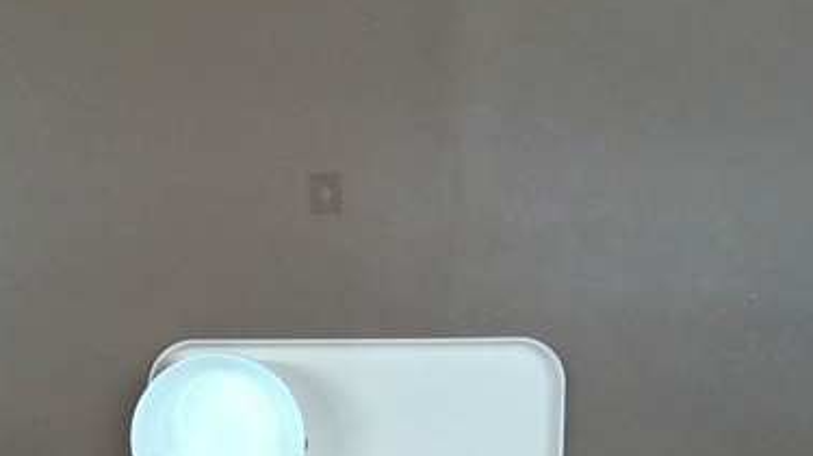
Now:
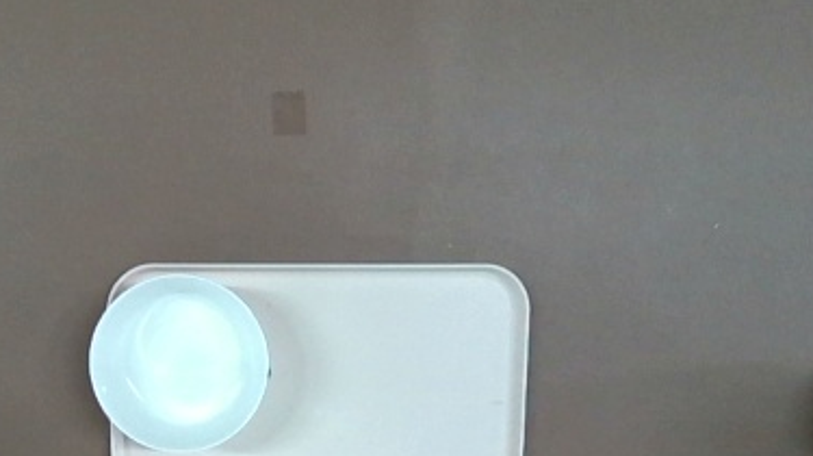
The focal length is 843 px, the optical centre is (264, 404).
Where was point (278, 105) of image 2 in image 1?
[314, 186]
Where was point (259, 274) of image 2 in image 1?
[296, 349]
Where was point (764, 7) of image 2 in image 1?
[796, 82]
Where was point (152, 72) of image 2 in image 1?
[193, 157]
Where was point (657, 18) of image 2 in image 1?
[688, 95]
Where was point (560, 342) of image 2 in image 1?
[597, 413]
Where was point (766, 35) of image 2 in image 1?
[799, 110]
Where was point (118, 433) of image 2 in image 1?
out of view
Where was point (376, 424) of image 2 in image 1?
out of view
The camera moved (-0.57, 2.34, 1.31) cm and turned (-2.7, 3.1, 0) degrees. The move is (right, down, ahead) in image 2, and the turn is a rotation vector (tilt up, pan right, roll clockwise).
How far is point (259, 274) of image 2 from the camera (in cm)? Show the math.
In image 1: (296, 349)
Lens distortion: small
Without the rotation = (296, 349) rotated by (2.7, -3.1, 0) degrees = (250, 309)
Parallax in y = 309 − 274 = 35 px
Pixels from centre = 309 − 404 = -95 px
Depth = (focal length × move down − pixels from centre × move ahead) / parallax = (843 × 2.34 − (-95) × 1.31) / 35 = (1972.62 − (-124.45)) / 35 = 2097.07 / 35 = 59.9 cm
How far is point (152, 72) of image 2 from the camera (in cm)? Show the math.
In image 1: (193, 157)
Lens distortion: small
Without the rotation = (193, 157) rotated by (2.7, -3.1, 0) degrees = (145, 112)
Parallax in y = 112 − 72 = 40 px
Pixels from centre = 112 − 404 = -292 px
Depth = (focal length × move down − pixels from centre × move ahead) / parallax = (843 × 2.34 − (-292) × 1.31) / 40 = (1972.62 − (-382.52)) / 40 = 2355.14 / 40 = 58.9 cm
